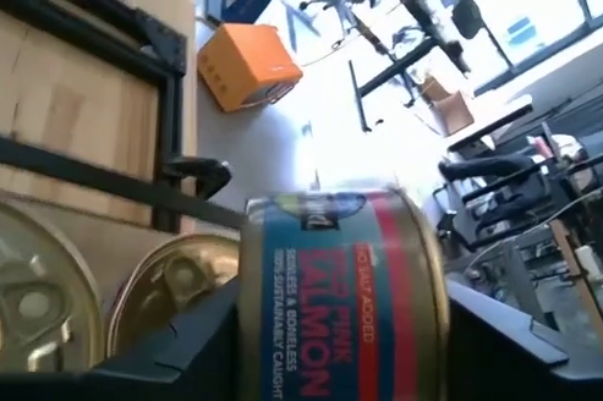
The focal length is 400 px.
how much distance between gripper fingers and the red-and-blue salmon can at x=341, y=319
around 3.1 cm

